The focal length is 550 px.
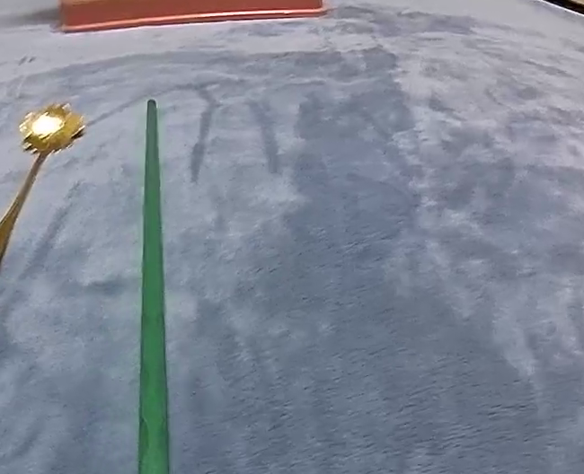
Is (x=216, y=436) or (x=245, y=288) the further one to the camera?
(x=245, y=288)

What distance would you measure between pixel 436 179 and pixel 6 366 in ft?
0.558

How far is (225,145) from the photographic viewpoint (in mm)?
231

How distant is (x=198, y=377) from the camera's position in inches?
5.76

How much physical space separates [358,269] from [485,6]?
353mm

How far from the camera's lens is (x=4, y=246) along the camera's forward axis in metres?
0.183

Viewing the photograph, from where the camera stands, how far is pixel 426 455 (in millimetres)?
132

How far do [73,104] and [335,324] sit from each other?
0.606 feet

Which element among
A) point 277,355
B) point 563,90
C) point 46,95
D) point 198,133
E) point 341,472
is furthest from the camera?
point 563,90

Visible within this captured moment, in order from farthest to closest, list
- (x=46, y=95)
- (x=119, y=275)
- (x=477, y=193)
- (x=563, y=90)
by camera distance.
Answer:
(x=563, y=90), (x=46, y=95), (x=477, y=193), (x=119, y=275)

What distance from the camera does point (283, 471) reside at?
0.417 feet

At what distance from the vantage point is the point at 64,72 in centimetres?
29.7

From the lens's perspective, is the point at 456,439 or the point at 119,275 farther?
the point at 119,275

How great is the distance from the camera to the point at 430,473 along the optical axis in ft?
0.421

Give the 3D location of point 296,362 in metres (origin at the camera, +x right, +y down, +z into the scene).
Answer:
(0.001, 0.034, 0.152)

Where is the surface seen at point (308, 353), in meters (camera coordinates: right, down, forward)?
(0.005, 0.032, 0.154)

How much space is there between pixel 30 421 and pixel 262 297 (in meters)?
0.078

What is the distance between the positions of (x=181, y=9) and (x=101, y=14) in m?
0.056

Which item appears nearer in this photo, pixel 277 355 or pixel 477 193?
pixel 277 355

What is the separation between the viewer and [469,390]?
147 mm

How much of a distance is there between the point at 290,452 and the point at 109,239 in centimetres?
10.0

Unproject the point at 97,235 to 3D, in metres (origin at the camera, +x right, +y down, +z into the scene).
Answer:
(-0.068, -0.002, 0.189)

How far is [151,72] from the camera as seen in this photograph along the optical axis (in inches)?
11.43
